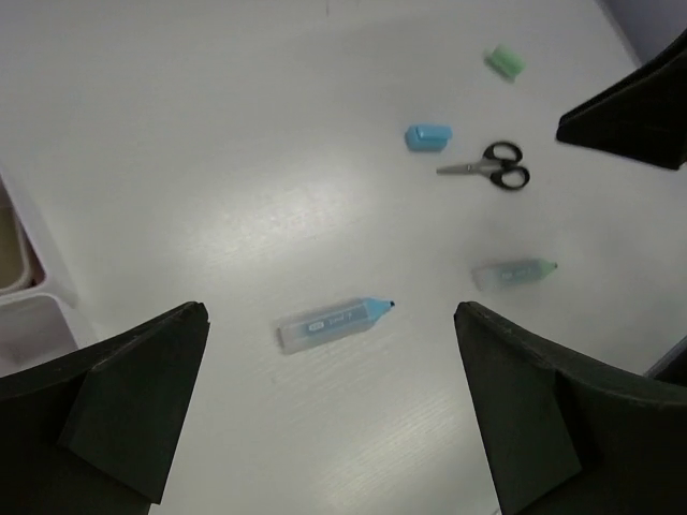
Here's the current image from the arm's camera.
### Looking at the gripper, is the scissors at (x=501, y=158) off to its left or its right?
right

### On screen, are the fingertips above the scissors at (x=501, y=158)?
no

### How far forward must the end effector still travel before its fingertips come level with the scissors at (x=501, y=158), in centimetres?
30.2 cm

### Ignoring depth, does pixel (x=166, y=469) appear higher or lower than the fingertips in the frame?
lower

